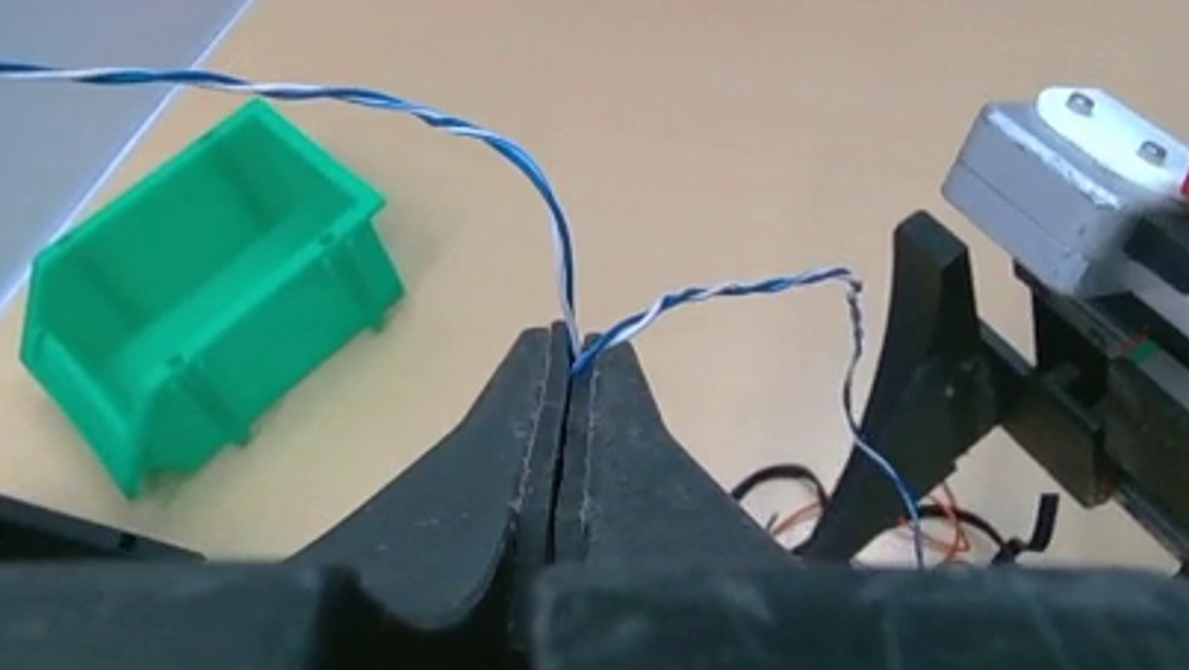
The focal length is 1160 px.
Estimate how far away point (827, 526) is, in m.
0.351
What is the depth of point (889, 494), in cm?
34.2
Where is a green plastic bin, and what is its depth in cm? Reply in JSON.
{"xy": [178, 305], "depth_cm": 63.7}
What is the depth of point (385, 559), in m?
0.077
